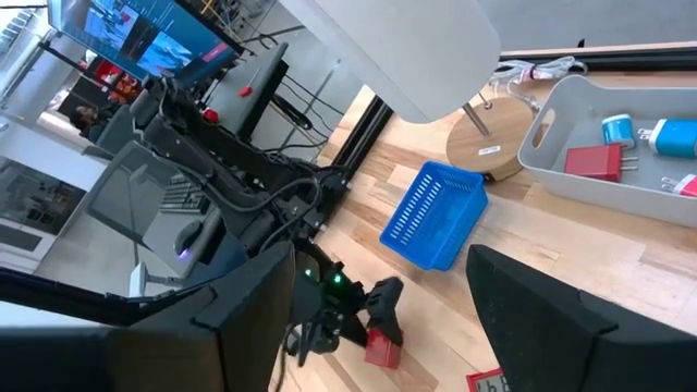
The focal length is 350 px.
Query: Can you tell me whether the spot at 163,113 or the spot at 472,145 is closer to the camera?
Result: spot at 163,113
Query: Out of the spot at 557,215 and the spot at 271,93, which is closer in?
Result: spot at 557,215
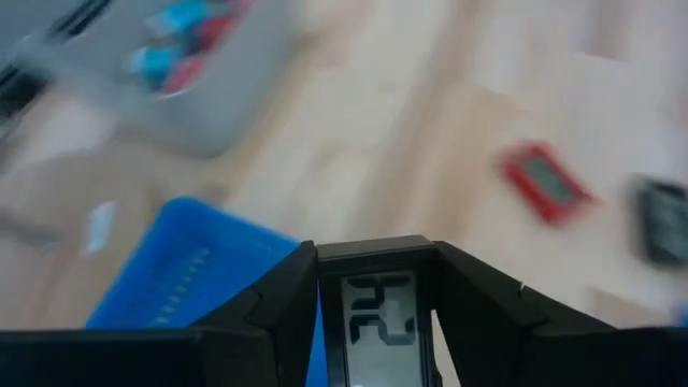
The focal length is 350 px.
Query: Can you tell me whether the spot at 582,234 or the spot at 488,38 is closer to the camera?
Result: spot at 582,234
Query: Out of the spot at 654,277 and the spot at 629,142, which is closer in?
Result: spot at 654,277
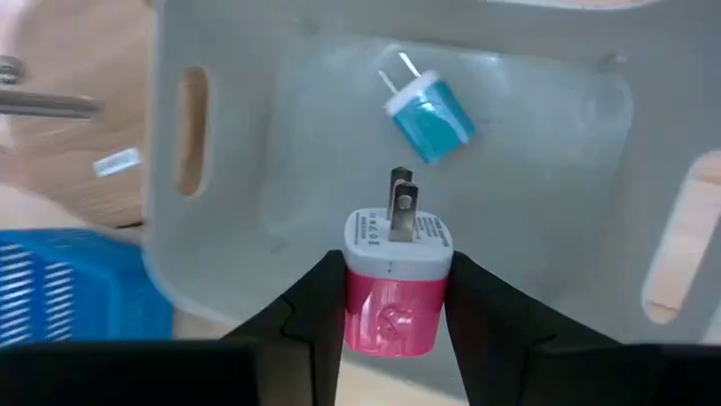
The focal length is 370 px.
Query: Can you tell me whether the spot at 39,300 or the spot at 62,130 is closer to the camera?
Result: spot at 62,130
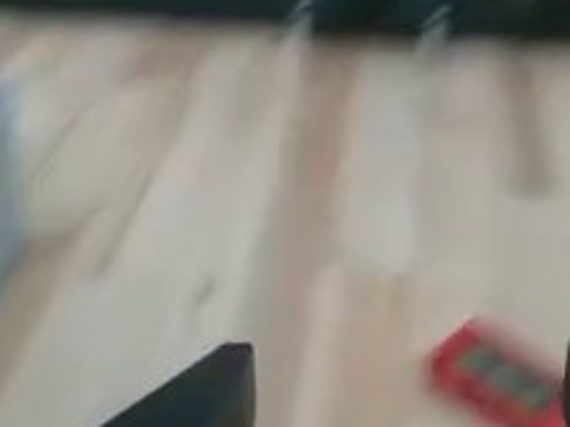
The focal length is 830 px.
Query: Can you tell me whether the spot at 499,346 or the spot at 192,159 is closer to the camera?
Result: spot at 499,346
